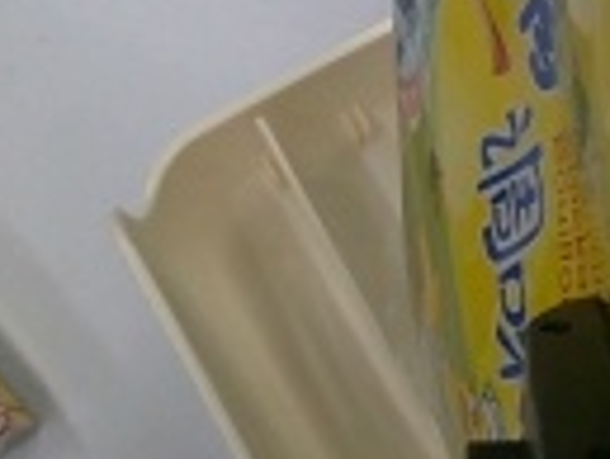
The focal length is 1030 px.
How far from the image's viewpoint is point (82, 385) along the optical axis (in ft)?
1.000

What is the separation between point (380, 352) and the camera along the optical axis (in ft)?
0.977

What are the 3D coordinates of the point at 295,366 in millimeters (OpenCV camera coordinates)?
(-2, 39, 300)

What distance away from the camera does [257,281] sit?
0.303 metres

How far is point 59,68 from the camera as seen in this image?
12.69 inches

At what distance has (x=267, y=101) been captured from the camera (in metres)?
0.261

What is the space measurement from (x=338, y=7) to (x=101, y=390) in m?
0.132

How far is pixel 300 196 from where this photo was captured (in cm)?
29.7

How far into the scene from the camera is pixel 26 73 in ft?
1.059

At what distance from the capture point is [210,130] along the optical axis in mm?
259

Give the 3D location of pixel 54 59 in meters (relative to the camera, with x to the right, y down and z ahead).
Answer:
(-0.070, -0.048, 0.323)

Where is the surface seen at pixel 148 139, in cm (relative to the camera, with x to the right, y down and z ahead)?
(-4.3, -2.5, 31.7)

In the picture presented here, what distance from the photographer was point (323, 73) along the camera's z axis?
0.263 meters
